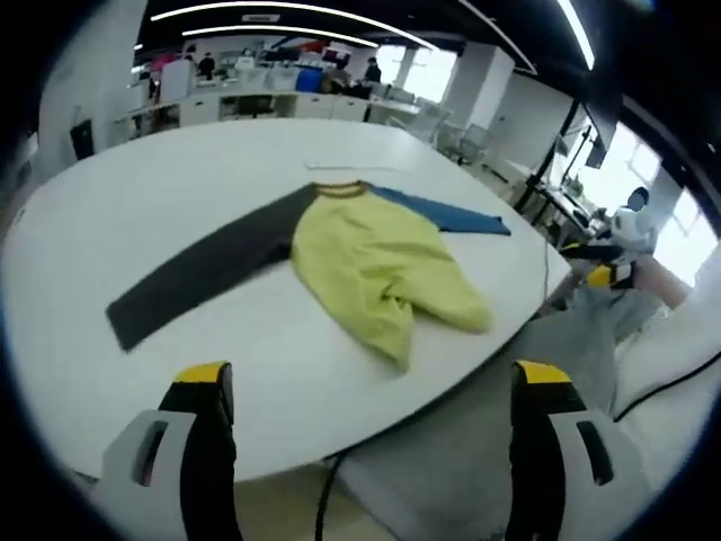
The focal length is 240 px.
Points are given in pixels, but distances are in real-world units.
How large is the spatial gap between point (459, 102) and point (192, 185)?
15.831 ft

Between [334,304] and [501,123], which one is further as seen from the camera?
[501,123]

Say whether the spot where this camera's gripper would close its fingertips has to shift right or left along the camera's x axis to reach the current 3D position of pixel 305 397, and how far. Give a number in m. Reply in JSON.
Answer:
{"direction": "left", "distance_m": 0.064}

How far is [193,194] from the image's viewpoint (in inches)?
15.17

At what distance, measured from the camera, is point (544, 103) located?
2.89 metres

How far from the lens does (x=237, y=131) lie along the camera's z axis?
2.300 ft

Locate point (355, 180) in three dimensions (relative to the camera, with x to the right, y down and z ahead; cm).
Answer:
(-3.8, -21.1, 57.9)

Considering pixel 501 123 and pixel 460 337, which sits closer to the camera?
pixel 460 337

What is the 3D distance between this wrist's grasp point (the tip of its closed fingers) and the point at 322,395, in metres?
0.14

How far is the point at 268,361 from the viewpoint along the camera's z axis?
0.745 ft

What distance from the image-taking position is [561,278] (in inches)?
21.69

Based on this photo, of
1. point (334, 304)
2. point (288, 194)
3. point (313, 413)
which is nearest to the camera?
point (313, 413)

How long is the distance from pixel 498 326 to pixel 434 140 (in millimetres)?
2612

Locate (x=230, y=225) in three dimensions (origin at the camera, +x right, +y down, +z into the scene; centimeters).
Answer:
(-23.6, -6.5, 35.0)

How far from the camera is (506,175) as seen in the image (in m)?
4.22

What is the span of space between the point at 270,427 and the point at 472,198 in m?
0.80

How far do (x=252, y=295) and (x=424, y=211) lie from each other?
16.54 inches

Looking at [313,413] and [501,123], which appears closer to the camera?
[313,413]

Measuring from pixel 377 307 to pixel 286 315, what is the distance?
0.11 m

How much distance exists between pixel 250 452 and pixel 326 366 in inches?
5.11

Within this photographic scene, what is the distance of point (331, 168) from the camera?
60.2 centimetres

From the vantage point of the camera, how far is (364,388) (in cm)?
23.6

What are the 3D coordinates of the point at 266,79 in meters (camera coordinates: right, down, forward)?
(-1.018, -1.808, 1.647)

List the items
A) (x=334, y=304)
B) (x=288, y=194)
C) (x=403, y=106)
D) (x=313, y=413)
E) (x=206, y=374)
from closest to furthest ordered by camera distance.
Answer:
1. (x=206, y=374)
2. (x=313, y=413)
3. (x=334, y=304)
4. (x=288, y=194)
5. (x=403, y=106)

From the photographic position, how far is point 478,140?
10.750 ft

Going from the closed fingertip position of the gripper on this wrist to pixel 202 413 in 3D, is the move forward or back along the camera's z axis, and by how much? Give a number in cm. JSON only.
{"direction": "back", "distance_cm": 7.0}

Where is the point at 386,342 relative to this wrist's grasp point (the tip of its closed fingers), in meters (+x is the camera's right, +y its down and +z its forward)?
(0.021, 0.036, 0.133)
